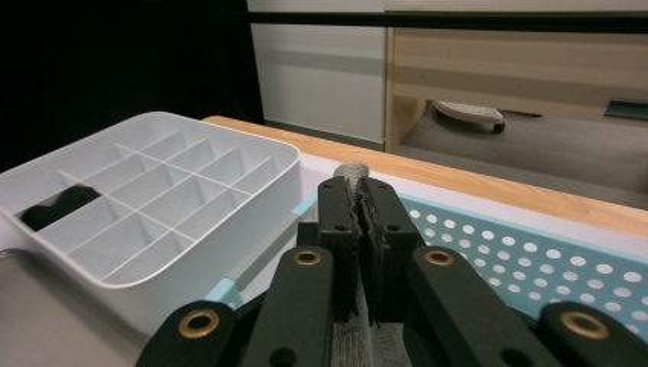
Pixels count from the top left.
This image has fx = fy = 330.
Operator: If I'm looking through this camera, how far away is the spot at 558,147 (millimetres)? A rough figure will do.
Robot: 1620
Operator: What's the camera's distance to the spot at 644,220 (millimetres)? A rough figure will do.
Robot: 383
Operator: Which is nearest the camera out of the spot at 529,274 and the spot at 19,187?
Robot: spot at 529,274
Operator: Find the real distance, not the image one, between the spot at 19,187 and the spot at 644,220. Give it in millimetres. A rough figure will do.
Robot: 746
